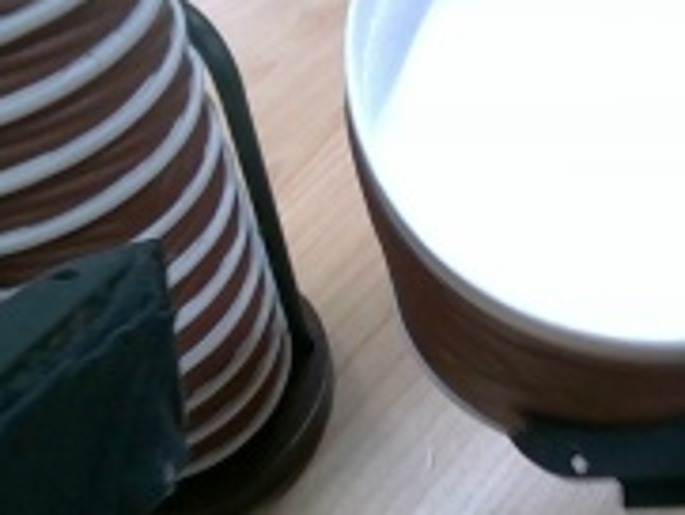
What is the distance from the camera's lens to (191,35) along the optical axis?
0.210 metres

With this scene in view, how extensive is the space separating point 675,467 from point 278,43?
36.5 centimetres

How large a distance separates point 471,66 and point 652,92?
0.075 ft

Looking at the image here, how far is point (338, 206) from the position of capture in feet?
1.146

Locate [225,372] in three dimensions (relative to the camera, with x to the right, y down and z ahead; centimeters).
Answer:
(-3.1, 3.2, 23.4)

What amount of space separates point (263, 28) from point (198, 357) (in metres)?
0.282

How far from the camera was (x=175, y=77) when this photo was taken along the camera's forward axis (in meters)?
0.186

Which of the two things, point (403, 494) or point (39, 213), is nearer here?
point (39, 213)

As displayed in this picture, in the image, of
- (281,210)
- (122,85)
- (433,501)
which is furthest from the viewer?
(281,210)

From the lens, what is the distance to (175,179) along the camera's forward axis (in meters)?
0.193

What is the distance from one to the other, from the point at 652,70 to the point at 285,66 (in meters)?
0.346

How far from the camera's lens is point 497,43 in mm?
101

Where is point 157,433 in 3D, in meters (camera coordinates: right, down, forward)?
(-0.019, 0.018, 0.090)

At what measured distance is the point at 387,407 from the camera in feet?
0.903

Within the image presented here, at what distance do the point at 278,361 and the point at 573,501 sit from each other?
0.099 metres

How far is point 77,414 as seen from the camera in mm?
76

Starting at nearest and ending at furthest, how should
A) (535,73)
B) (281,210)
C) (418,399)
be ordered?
(535,73), (418,399), (281,210)

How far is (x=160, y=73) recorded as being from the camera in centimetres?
18.1

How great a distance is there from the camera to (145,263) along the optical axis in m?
0.089

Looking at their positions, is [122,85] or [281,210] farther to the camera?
[281,210]

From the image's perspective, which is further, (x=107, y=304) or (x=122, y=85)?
(x=122, y=85)

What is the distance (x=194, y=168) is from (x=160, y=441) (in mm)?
116

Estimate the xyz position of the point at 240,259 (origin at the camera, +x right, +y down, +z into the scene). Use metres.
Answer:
(-0.026, 0.000, 0.224)
